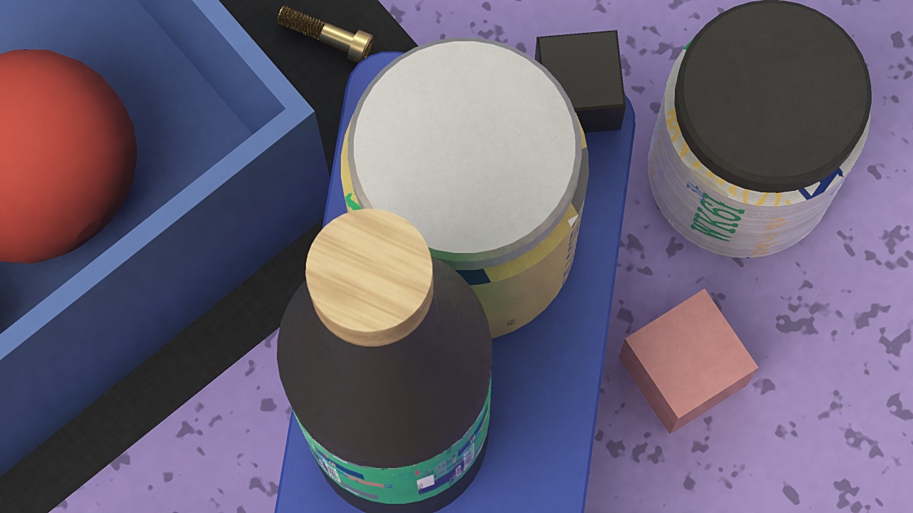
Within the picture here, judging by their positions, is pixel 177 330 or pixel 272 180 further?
pixel 177 330

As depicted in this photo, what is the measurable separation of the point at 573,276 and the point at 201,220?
12.9 centimetres

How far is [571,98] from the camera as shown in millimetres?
735

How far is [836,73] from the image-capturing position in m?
0.744

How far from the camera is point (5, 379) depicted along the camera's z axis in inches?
28.36

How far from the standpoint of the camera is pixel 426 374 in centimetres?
56.7

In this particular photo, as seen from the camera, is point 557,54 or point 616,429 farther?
point 616,429

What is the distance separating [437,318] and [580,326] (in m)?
0.195

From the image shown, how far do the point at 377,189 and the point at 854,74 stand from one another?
0.635ft

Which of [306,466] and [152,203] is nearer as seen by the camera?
[306,466]

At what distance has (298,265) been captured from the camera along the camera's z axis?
83.1cm

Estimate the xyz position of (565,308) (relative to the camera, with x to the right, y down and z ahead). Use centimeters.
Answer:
(3.8, 1.8, 74.6)

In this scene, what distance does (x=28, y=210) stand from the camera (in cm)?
76.5

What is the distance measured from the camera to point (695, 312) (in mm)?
790

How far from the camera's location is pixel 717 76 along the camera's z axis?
744mm

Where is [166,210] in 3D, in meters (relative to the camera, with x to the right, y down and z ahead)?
(-0.095, -0.015, 0.712)

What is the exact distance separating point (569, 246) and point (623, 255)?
0.144m
